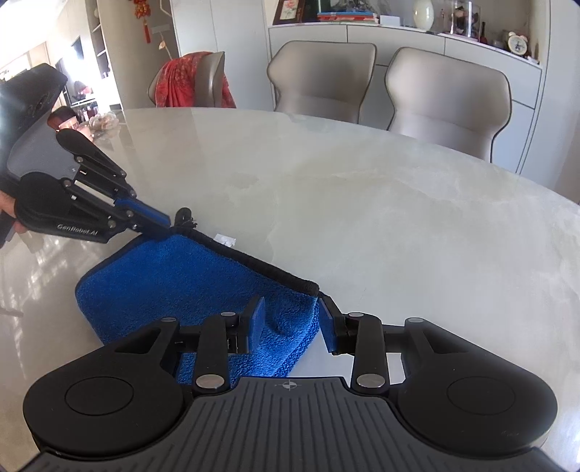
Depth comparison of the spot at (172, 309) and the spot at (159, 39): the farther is the spot at (159, 39).
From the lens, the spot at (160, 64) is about 2.354 m away.
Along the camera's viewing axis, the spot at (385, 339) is 0.081 m out.
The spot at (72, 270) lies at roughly 0.258 m from the camera.
